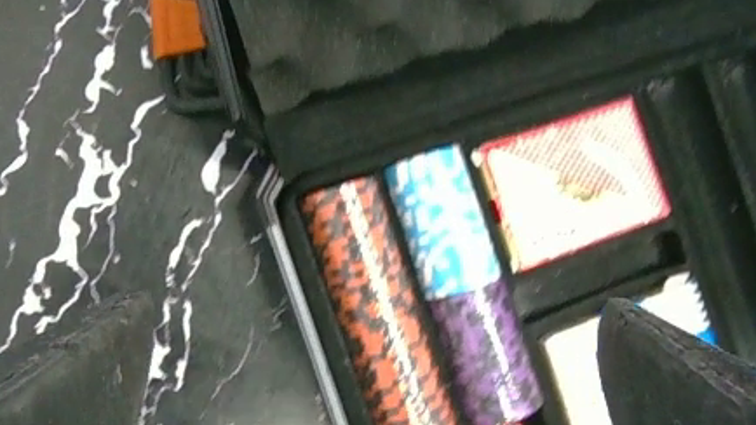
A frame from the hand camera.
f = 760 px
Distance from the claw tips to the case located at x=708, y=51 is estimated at 13 in.
